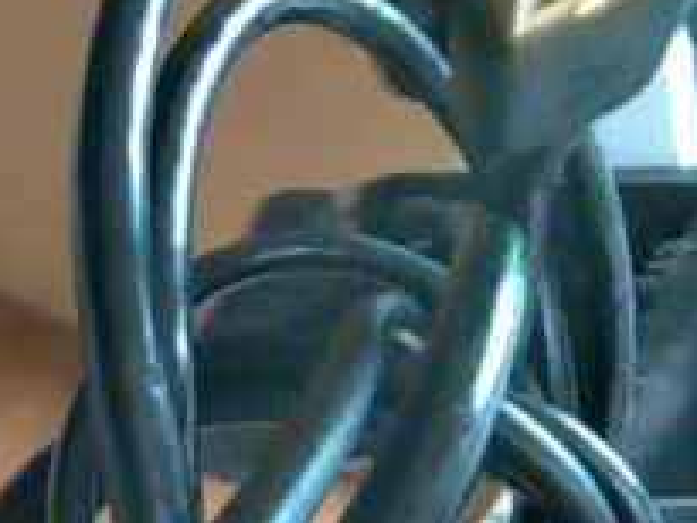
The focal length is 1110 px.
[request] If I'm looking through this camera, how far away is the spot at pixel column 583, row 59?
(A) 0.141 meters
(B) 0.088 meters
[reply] (A) 0.141 meters
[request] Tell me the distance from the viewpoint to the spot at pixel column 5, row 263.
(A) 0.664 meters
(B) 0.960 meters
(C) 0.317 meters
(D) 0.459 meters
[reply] (B) 0.960 meters
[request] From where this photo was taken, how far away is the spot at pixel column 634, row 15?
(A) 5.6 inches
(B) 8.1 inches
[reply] (A) 5.6 inches
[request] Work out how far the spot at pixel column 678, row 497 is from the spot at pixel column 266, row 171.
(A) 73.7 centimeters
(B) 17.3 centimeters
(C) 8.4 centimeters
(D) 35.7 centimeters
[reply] (A) 73.7 centimeters
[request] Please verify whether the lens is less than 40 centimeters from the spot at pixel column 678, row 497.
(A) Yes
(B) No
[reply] (A) Yes
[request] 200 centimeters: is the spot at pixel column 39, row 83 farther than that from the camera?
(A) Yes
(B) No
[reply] (B) No
